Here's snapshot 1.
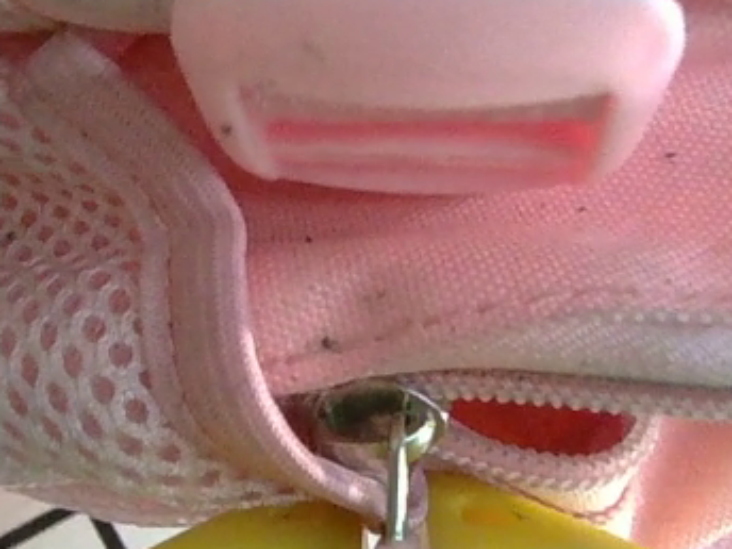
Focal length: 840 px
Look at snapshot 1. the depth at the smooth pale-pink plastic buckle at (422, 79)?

Approximately 6.1 cm.

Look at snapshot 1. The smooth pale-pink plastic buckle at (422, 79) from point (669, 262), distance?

Approximately 2.6 cm.

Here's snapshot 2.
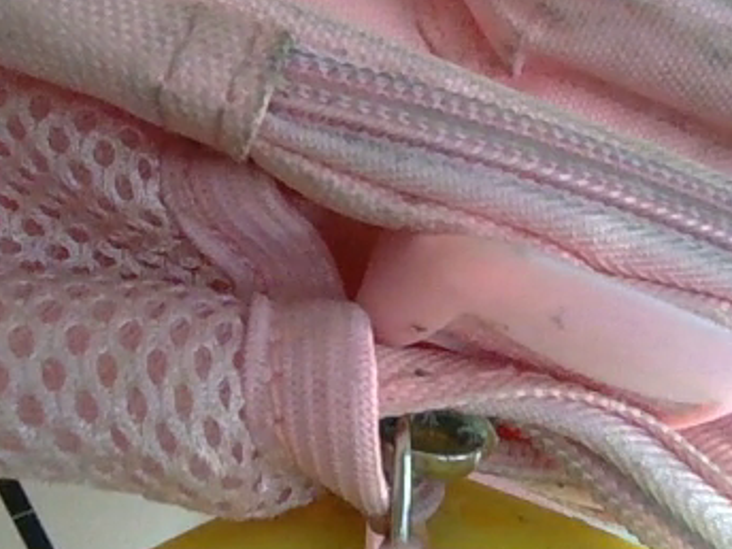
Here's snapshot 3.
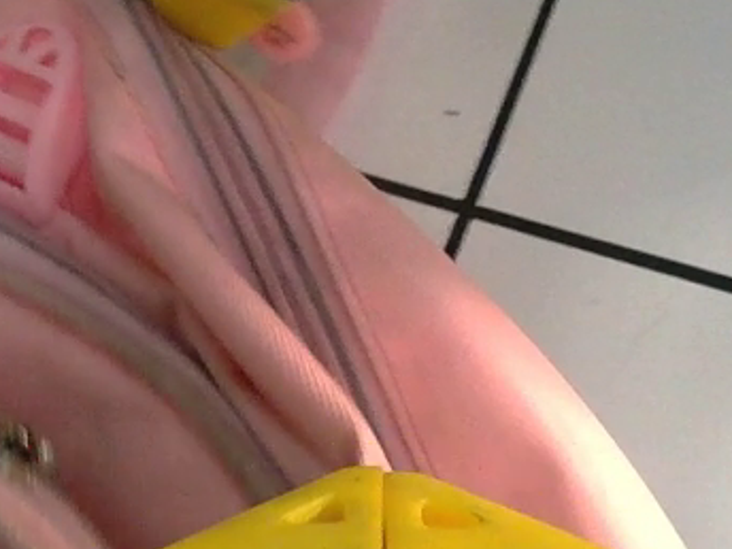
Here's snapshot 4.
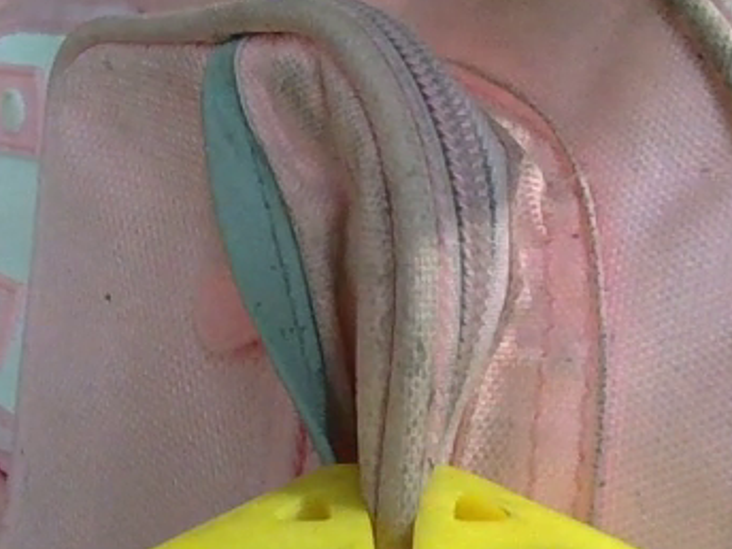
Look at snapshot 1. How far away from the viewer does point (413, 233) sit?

Approximately 7.1 cm.

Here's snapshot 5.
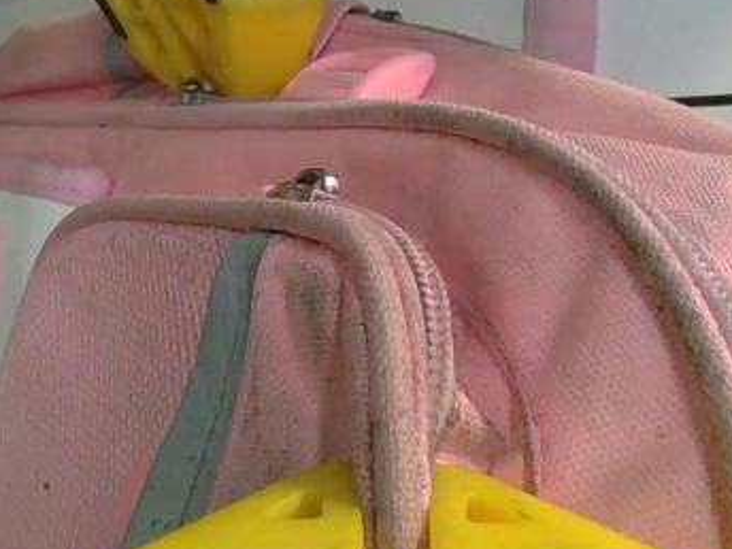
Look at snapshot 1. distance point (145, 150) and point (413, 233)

Approximately 2.3 cm.

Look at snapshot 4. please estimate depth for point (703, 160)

Approximately 10.2 cm.

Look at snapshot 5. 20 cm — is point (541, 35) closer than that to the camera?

No.

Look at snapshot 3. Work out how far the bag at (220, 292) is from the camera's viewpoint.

Approximately 13.8 cm.

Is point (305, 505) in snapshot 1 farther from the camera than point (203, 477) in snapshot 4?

No.

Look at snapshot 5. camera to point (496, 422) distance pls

Approximately 11.4 cm.

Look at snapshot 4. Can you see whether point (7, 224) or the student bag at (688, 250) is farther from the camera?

Point (7, 224).

